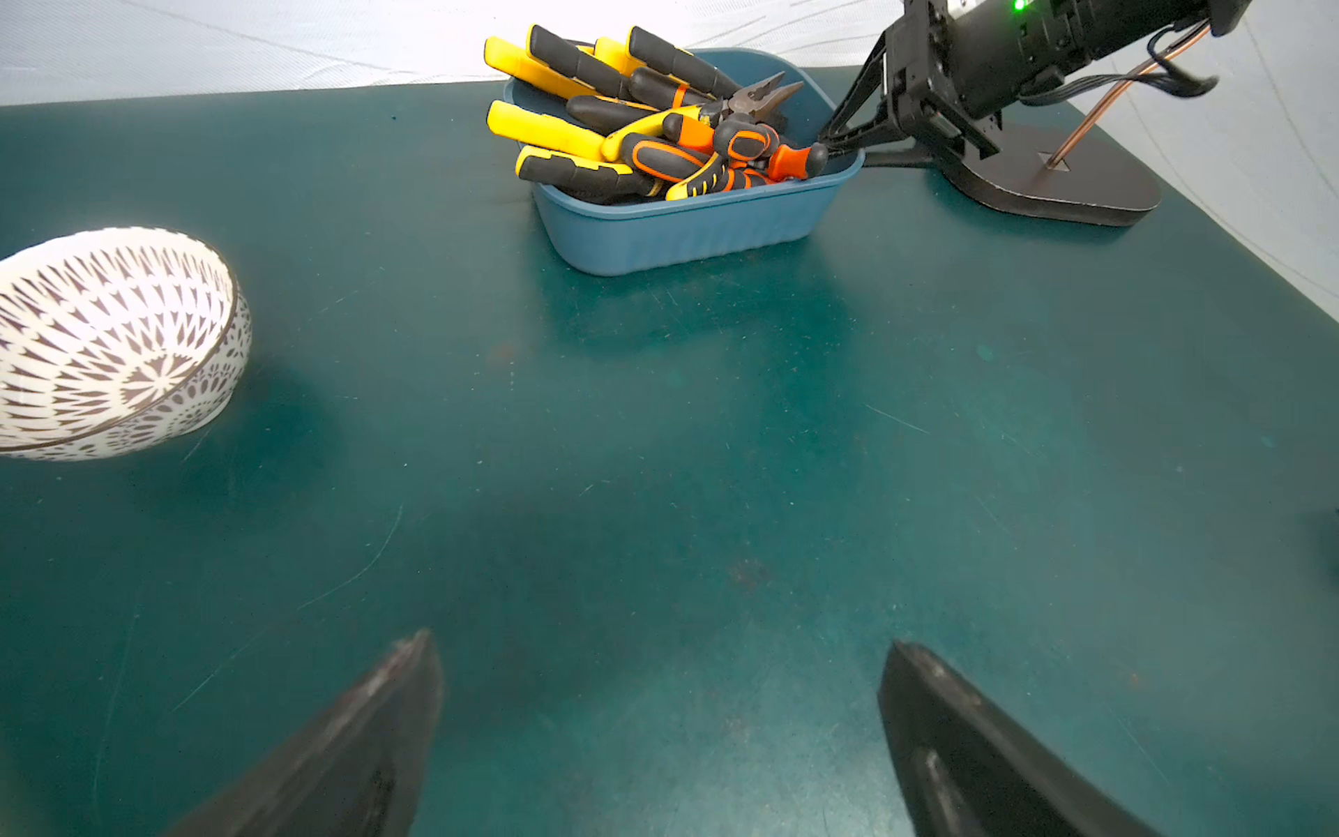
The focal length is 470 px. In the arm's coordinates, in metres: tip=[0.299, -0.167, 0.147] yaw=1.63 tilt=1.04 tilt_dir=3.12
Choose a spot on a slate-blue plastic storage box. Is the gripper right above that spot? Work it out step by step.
Slate-blue plastic storage box: pixel (687, 227)
Where the gripper would land: (620, 699)
Offset right in the image ≈ 0.030 m
Offset up in the image ≈ 0.251 m
Image right, in the arm's axes = (cos(yaw), sin(yaw)) = (cos(1.63), sin(1.63)) = (-0.059, 0.998)
Image up, in the arm's axes = (-sin(yaw), cos(yaw)) = (-0.998, -0.059)
Move = offset right × image right + offset up × image up = 0.030 × (-0.059, 0.998) + 0.251 × (-0.998, -0.059) = (-0.252, 0.015) m
Target = tip + move = (0.299, -0.167) + (-0.252, 0.015) = (0.047, -0.152) m
Distance to move = √((-0.252)² + 0.015²) = 0.252 m
Lined up (within 0.02 m)? 0.252 ≥ 0.02, so no
